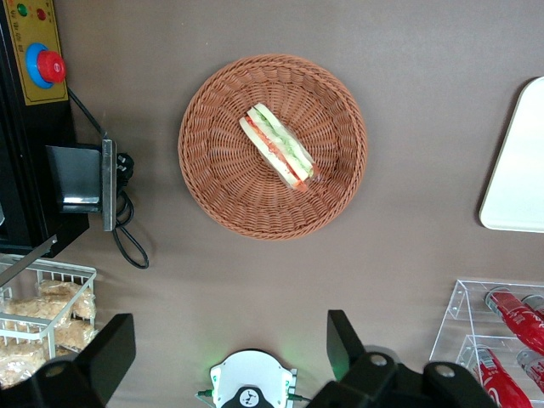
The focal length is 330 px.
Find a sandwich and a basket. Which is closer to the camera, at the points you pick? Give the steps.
Sandwich: at (276, 144), depth ≈ 46.8 cm
Basket: at (229, 178), depth ≈ 57.4 cm
Depths: 46.8 < 57.4
Closer: sandwich
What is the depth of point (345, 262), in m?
0.654
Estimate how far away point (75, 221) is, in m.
0.571
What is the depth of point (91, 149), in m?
0.507
